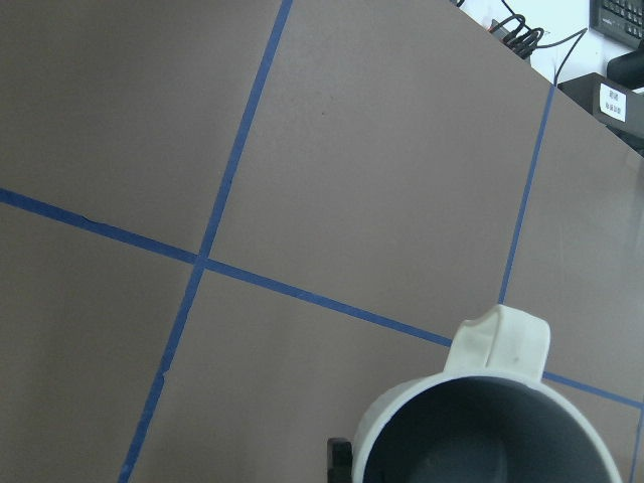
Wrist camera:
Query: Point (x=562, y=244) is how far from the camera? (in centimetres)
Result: It's roughly 68.3 centimetres from the lens.
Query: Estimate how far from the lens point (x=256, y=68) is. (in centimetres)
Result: About 45.3 centimetres.
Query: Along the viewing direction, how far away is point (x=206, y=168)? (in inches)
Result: Around 16.9 inches.
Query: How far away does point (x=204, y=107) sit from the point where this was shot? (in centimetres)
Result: Its depth is about 42.9 centimetres.
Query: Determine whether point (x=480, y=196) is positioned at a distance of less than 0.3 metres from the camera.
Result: no
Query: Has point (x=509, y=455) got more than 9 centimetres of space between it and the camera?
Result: yes
